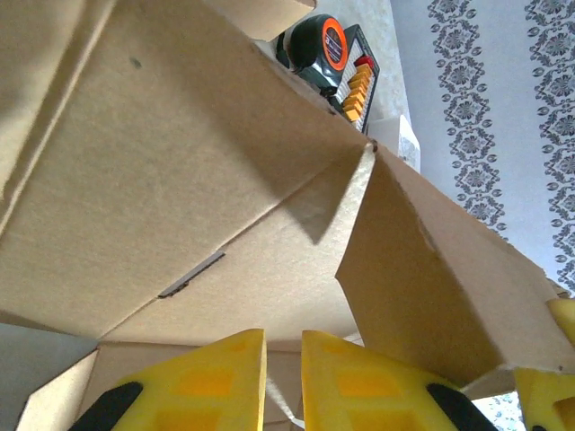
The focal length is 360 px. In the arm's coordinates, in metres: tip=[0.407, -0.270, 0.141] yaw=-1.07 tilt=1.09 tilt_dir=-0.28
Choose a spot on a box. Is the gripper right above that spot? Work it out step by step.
Box: at (128, 255)
Where the gripper would land: (284, 347)
Gap right in the image ≈ -0.023 m
Gap up in the image ≈ 0.025 m
Image right, in the arm's axes = (cos(yaw), sin(yaw)) = (cos(-1.07), sin(-1.07)) = (0.480, -0.877)
Image up, in the arm's axes = (-sin(yaw), cos(yaw)) = (0.877, 0.480)
Move = gap right × image right + gap up × image up = -0.023 × (0.480, -0.877) + 0.025 × (0.877, 0.480) = (0.011, 0.032) m
Goal = tip + move = (0.407, -0.270) + (0.011, 0.032) = (0.418, -0.238) m
Length of the move = √(0.011² + 0.032²) = 0.034 m
Lined up (within 0.02 m)? 0.034 ≥ 0.02, so no
